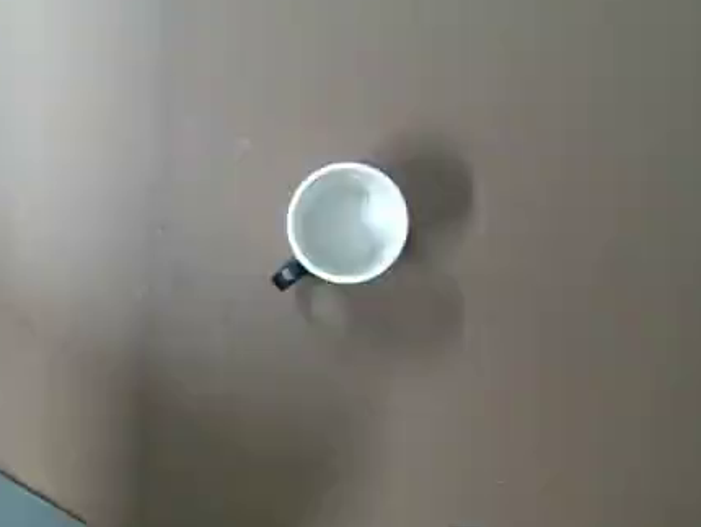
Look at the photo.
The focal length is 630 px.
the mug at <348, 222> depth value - 585 mm
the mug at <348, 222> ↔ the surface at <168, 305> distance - 183 mm
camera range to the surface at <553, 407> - 608 mm
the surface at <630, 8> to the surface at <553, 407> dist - 372 mm
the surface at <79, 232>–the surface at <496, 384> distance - 416 mm
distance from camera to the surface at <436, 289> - 598 mm
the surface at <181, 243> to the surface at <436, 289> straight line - 240 mm
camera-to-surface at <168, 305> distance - 578 mm
